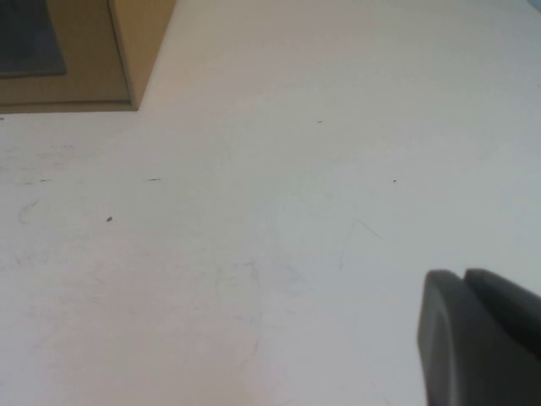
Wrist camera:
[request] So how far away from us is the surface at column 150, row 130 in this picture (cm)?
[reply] 41.4
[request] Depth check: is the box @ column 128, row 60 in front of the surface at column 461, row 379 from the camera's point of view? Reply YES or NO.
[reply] NO
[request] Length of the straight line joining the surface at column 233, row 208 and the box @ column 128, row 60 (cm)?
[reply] 16.2
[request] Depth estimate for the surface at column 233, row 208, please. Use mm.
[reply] 341
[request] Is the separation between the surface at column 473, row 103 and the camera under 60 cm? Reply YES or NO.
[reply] YES
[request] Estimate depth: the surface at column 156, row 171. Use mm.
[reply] 374
